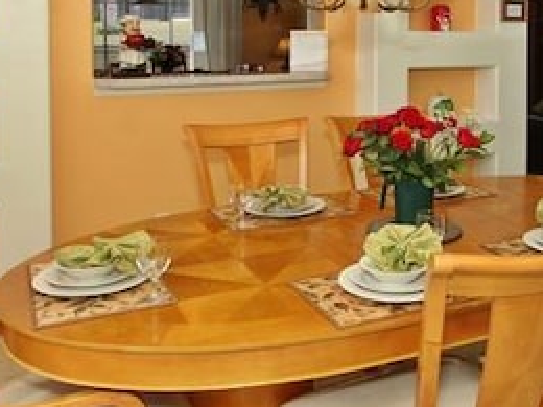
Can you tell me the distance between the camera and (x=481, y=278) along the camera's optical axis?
1.39 m

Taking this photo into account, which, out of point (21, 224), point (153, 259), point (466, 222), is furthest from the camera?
point (21, 224)

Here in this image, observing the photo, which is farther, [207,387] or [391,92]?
[391,92]

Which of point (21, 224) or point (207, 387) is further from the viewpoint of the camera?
point (21, 224)

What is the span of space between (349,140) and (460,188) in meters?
0.84

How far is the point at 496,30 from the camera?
16.2 feet

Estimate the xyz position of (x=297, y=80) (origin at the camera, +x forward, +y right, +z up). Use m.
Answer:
(4.50, 0.14, 0.62)

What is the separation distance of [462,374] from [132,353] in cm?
83

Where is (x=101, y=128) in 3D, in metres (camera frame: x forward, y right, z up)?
(4.19, -0.76, 0.33)

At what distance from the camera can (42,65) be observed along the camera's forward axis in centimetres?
384

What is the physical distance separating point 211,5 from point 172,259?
320 inches

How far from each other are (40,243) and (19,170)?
320 millimetres

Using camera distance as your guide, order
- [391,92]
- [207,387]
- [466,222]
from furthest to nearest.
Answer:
[391,92]
[466,222]
[207,387]

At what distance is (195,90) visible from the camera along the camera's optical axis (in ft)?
14.1

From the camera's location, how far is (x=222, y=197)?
4381mm

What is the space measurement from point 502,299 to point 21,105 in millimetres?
2818

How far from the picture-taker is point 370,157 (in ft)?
7.60

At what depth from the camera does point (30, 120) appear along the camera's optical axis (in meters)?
3.85

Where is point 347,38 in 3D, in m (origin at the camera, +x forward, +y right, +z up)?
(4.63, 0.41, 0.86)

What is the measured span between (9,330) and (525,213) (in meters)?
1.59

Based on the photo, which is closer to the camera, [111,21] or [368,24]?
[368,24]

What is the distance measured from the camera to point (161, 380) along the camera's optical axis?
5.58 feet

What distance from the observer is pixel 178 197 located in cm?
436
